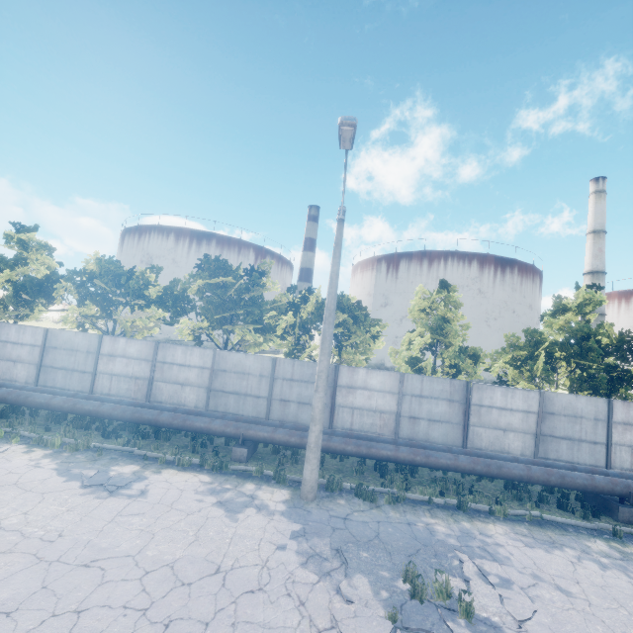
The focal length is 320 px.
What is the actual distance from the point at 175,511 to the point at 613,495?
1354cm

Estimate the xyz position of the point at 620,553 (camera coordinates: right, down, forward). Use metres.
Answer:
(8.10, 6.31, 8.43)

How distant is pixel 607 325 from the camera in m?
18.9

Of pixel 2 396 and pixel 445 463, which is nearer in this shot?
pixel 445 463

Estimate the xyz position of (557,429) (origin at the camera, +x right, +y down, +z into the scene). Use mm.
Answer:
(10249, 4819, 13469)

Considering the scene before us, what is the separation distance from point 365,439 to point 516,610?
6473 millimetres

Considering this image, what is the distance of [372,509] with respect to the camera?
9.14 metres

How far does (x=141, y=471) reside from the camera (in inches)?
385

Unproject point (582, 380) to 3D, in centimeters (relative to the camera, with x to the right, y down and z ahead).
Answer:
(1342, 322, 1599)

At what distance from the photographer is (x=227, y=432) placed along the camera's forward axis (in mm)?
11516

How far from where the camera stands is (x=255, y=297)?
16.3 metres

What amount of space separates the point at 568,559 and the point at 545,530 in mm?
1350

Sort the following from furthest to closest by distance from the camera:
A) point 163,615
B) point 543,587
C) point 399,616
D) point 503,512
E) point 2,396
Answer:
point 2,396 → point 503,512 → point 543,587 → point 399,616 → point 163,615

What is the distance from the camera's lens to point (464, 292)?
74.4 metres

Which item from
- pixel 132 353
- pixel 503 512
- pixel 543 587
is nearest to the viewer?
pixel 543 587

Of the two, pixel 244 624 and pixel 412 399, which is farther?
pixel 412 399

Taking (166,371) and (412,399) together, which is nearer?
(412,399)

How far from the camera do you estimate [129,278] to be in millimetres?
19594

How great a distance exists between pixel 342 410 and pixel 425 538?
656 cm

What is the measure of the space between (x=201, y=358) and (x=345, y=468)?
8.13 m

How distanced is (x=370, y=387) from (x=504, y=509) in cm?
628

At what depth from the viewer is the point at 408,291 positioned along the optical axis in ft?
259

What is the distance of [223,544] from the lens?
270 inches
